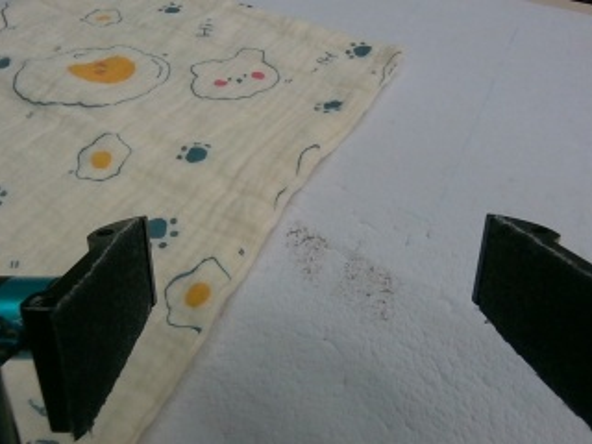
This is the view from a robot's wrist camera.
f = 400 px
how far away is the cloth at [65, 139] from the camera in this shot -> About 7.8 in from the camera.
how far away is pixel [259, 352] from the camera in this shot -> About 5.3 in from the camera.
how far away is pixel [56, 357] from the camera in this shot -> About 2.4 in from the camera.
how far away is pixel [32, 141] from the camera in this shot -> About 7.7 in from the camera.
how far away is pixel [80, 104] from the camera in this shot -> About 8.5 in from the camera.
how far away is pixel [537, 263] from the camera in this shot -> About 3.2 in from the camera.
